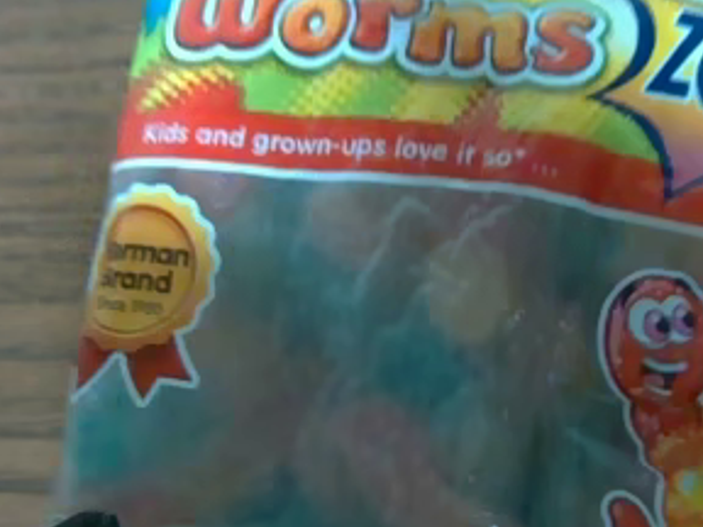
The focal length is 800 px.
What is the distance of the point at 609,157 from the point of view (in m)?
0.111

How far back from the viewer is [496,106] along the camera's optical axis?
4.48 inches

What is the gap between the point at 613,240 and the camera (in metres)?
0.109

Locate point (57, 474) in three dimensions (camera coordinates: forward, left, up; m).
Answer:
(0.135, 0.048, -0.035)

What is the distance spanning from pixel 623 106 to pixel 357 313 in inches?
1.92

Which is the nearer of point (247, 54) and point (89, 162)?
point (247, 54)

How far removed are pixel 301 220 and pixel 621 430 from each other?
5.3 cm

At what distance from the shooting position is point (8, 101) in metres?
0.148

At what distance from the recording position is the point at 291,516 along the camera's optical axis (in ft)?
0.347

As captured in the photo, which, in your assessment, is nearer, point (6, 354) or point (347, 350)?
point (347, 350)

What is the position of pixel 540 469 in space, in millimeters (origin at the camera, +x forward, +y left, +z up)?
(104, -25, -28)

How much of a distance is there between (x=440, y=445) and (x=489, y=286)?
2.3cm

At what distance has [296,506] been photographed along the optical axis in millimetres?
106

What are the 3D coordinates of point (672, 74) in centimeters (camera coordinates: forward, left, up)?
(11.4, -4.8, 2.8)

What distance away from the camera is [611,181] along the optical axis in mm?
110

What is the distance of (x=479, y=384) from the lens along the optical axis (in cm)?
10.8

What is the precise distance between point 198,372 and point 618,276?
6.0 centimetres

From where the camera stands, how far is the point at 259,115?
0.119m

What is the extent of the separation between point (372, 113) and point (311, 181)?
0.044ft

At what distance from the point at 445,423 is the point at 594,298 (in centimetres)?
2.7

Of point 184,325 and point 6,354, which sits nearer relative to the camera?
point 184,325
